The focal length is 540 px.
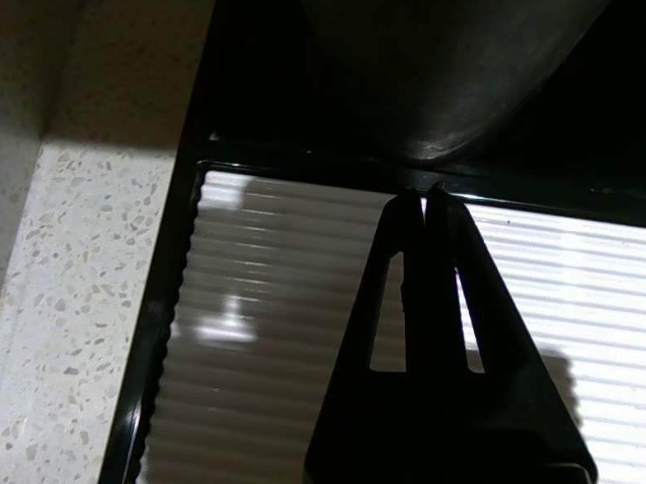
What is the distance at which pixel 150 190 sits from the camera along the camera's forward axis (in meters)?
0.232

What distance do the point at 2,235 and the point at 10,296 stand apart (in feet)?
0.080

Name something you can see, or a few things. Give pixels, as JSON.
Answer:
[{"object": "black cup", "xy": [445, 30]}]

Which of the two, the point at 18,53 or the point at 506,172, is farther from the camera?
the point at 18,53

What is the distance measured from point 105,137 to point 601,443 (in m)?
0.221

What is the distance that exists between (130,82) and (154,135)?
0.029 m

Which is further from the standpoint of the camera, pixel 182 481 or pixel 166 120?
pixel 166 120

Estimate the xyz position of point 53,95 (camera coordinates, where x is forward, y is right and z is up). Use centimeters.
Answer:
(24.5, -11.7, 6.4)

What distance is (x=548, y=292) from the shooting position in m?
0.150

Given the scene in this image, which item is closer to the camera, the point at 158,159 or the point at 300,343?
the point at 300,343

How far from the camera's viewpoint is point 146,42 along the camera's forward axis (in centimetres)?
24.9

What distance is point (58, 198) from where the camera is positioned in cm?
23.5

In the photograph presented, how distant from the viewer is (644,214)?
0.150 m

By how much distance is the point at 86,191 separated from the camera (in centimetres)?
23.5

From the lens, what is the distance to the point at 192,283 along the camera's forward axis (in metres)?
0.169

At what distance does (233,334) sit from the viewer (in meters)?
0.164

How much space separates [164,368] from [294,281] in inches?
1.80

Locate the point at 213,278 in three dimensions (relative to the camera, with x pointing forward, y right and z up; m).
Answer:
(0.169, -0.033, -0.011)
